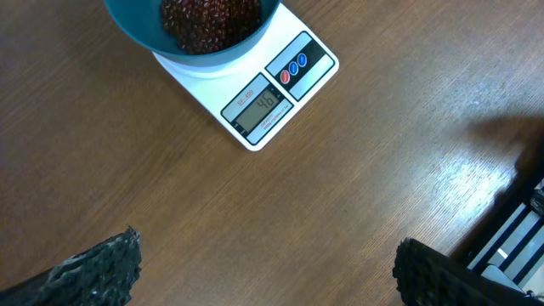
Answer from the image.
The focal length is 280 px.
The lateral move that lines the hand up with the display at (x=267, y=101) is 6 mm to the left.
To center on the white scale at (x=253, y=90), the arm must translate left.
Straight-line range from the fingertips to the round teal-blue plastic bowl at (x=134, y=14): 287 mm.
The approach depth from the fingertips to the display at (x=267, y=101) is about 243 mm.
